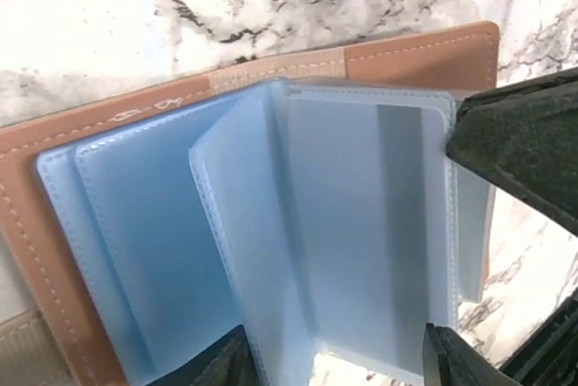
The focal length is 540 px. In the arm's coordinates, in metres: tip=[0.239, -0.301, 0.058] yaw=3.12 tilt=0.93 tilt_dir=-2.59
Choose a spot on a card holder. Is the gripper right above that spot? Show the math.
Card holder: pixel (279, 208)
Where the gripper would land: (291, 313)
Offset right in the picture: about 0.004 m
Offset up in the picture: about 0.031 m
Picture right, in the arm's axes = (cos(yaw), sin(yaw)) = (cos(3.12), sin(3.12)) = (-1.000, 0.022)
Picture up, in the arm's axes = (-sin(yaw), cos(yaw)) = (-0.022, -1.000)
Move = offset right * picture right + offset up * picture up = 0.004 * (-1.000, 0.022) + 0.031 * (-0.022, -1.000) = (-0.005, -0.031) m
Target = tip + move = (0.239, -0.301) + (-0.005, -0.031) = (0.234, -0.332) m
Length of the move = sqrt((-0.005)^2 + (-0.031)^2) = 0.031 m
Lined up (within 0.02 m)? 0.031 >= 0.02, so no
